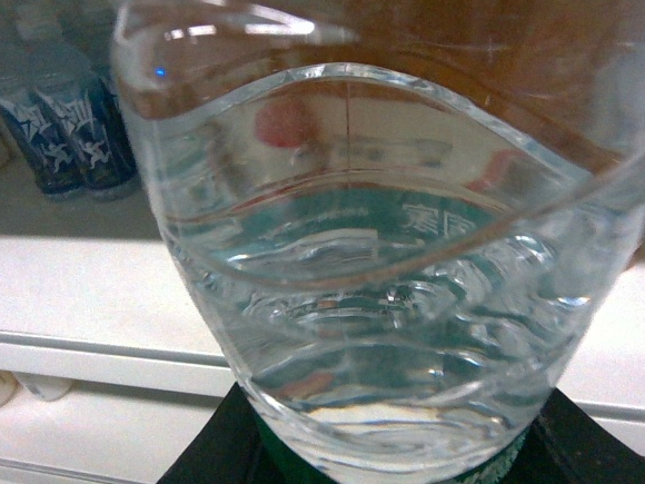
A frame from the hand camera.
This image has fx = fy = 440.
Q: From the image, estimate how long the bottle at pixel 72,95 really is. In millimetres, please.
A: ~249 millimetres
Q: will need to grip the bottle at pixel 72,95, how wide is it
In millimetres, please.
A: ~67 millimetres
